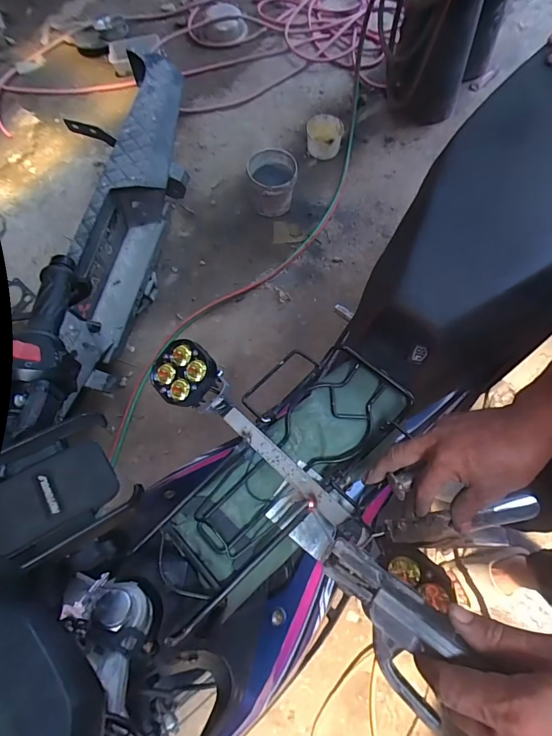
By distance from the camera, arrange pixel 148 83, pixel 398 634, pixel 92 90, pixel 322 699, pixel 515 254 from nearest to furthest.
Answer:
1. pixel 398 634
2. pixel 515 254
3. pixel 322 699
4. pixel 148 83
5. pixel 92 90

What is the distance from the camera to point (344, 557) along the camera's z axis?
0.939 feet

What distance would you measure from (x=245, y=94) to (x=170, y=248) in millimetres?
864

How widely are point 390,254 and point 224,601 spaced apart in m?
0.50

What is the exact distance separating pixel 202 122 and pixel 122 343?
3.590 ft

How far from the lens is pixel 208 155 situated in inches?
69.92

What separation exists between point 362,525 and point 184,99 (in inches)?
80.34

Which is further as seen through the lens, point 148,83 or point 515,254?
point 148,83

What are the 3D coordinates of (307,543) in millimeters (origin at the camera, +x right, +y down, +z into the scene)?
(35, 196, 440)

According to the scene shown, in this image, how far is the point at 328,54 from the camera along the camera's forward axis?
75.02 inches

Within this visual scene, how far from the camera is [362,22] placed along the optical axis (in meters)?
1.89

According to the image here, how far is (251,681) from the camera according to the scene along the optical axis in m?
0.42

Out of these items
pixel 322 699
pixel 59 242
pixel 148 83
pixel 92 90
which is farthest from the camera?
pixel 92 90

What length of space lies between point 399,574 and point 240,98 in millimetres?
2074

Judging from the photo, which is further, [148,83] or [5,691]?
[148,83]

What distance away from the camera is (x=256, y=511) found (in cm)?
43.4

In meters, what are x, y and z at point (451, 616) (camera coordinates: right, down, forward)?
(0.121, 0.171, 0.270)

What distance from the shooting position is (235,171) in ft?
5.75

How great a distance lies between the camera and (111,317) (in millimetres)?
1453

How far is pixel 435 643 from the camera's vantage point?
0.26 meters

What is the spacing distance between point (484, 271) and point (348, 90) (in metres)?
1.76

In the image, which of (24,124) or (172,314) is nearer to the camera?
(172,314)

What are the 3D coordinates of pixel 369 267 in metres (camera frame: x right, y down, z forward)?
(0.361, -0.390, 1.524)
